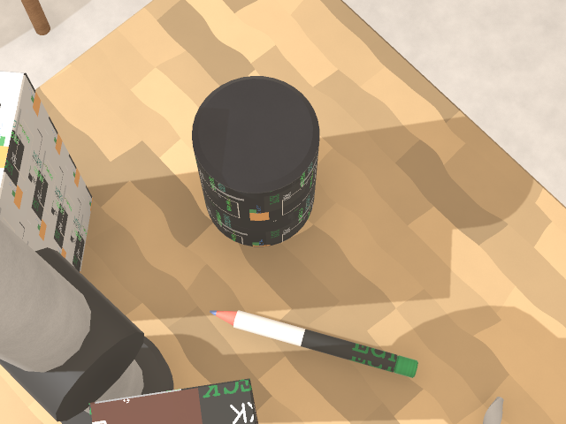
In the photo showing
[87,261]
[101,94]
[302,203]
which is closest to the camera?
[302,203]

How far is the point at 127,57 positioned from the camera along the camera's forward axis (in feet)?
2.258

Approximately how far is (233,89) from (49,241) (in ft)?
0.452

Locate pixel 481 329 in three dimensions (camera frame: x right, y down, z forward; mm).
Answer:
(129, 77, 622)

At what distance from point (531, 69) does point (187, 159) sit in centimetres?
121.9

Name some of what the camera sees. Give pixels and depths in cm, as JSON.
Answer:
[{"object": "marker", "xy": [319, 342], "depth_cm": 60.7}]

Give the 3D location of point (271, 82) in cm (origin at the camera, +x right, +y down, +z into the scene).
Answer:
(-0.6, -7.6, 55.9)

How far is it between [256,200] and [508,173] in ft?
0.663

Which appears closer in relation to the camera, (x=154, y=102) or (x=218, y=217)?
(x=218, y=217)

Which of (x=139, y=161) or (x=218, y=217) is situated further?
(x=139, y=161)

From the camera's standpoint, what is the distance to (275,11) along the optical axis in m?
0.701

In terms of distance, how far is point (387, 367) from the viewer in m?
0.603

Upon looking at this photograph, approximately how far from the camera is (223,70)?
2.247ft

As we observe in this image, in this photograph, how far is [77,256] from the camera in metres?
0.621

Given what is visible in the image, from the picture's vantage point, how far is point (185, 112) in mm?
674

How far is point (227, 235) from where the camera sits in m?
0.633

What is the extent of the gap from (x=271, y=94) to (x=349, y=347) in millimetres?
169

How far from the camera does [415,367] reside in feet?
1.974
